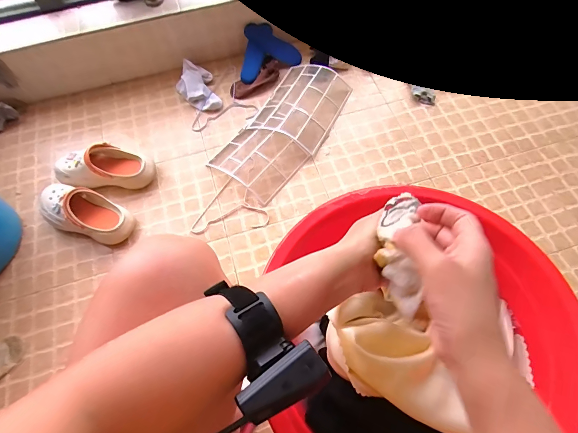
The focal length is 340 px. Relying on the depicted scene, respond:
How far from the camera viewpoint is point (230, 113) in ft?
3.66

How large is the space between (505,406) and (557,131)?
3.770 ft

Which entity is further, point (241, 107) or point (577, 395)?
point (241, 107)

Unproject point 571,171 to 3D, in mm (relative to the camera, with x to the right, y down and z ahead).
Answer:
(823, -132, 991)

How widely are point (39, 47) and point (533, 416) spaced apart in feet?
4.33

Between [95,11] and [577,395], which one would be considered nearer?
[577,395]

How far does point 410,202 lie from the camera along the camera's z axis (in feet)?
1.17

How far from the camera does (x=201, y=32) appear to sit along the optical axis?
114.4 cm

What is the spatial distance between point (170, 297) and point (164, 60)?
44.82 inches

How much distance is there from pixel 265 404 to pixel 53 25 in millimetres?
1310

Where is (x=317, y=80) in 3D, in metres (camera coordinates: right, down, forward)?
(0.093, -0.438, 1.092)

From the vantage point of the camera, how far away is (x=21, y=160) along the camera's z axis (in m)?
1.04

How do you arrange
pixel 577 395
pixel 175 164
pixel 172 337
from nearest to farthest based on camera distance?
pixel 172 337
pixel 577 395
pixel 175 164

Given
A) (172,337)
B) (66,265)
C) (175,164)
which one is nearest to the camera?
(172,337)

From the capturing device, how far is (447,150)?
1003mm

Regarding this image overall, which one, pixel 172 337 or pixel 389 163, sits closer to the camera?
pixel 172 337

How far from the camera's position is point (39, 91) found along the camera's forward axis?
3.671ft

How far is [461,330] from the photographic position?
0.23 m

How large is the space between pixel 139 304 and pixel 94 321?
0.05m

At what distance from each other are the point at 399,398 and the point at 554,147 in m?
1.04

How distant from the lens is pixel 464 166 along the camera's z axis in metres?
1.00

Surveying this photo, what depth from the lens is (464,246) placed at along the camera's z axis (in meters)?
0.27

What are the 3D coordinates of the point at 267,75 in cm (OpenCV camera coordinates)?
(-7.3, -48.3, 116.4)
